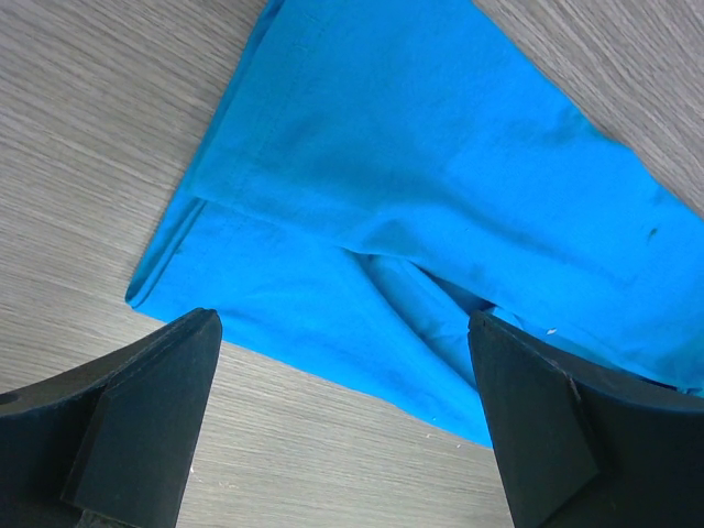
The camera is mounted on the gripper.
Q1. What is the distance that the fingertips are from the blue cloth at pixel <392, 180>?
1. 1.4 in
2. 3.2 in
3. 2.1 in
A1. 2. 3.2 in

